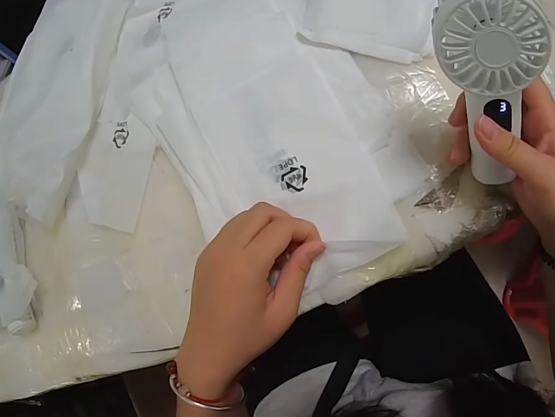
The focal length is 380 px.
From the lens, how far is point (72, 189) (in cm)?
34.0

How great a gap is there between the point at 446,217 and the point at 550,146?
0.300 ft

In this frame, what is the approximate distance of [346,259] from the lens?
26.1cm

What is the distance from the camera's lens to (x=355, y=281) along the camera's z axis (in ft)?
0.88

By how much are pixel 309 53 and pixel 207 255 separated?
177 mm

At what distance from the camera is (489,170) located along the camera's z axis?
0.752 ft

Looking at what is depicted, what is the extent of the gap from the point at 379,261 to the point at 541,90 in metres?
0.17

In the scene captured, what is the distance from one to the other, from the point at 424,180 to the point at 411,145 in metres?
0.03

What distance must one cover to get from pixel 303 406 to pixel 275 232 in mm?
279

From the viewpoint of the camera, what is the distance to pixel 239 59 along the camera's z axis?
0.29 m

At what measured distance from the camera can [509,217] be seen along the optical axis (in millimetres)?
243

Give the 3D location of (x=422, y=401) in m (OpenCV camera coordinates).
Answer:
(0.138, 0.191, 0.312)

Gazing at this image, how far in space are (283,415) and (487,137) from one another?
385 millimetres

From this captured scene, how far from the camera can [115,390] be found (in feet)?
2.49

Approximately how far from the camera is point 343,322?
540mm

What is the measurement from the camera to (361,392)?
0.39 m

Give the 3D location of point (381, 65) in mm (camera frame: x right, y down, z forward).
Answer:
(81, -115, 278)

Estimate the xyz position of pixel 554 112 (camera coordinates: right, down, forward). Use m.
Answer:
(0.170, -0.060, 0.180)
